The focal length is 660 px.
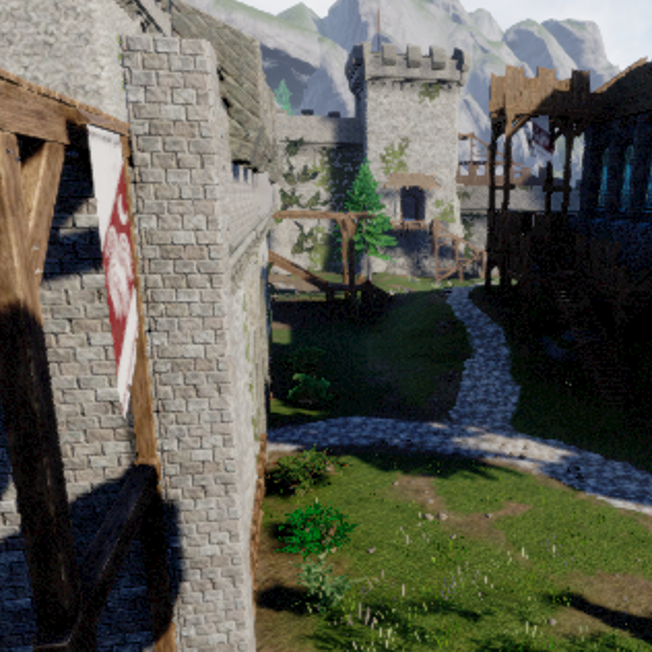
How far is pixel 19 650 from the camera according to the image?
10097 millimetres

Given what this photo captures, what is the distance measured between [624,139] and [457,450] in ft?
79.4

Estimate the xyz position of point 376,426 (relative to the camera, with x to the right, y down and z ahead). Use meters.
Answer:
(2.22, 4.21, 27.20)

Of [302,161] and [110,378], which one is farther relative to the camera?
[302,161]

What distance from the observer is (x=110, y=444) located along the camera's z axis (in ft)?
31.5

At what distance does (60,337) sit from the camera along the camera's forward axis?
9294 mm

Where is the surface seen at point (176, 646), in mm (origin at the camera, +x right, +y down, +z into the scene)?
(-2173, 4864, 10197)

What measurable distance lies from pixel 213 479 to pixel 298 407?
20264mm

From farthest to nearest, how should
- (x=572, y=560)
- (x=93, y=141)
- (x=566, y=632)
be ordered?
(x=572, y=560), (x=566, y=632), (x=93, y=141)

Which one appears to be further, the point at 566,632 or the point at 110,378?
the point at 566,632

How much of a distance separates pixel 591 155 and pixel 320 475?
29.9 meters

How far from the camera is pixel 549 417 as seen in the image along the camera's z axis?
87.7ft

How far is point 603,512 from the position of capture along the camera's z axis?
61.0ft

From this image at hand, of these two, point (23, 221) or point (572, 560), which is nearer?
point (23, 221)

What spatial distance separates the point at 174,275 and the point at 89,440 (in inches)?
99.8

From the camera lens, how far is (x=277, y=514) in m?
19.9

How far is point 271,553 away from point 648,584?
385 inches

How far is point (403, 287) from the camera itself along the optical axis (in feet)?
203

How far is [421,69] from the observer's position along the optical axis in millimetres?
69107

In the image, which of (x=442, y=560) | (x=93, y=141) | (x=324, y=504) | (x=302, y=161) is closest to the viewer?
(x=93, y=141)

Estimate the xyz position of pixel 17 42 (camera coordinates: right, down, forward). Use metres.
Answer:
(-14.84, -13.97, 37.99)

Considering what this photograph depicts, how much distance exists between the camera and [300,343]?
4314cm

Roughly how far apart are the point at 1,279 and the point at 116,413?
4.50m
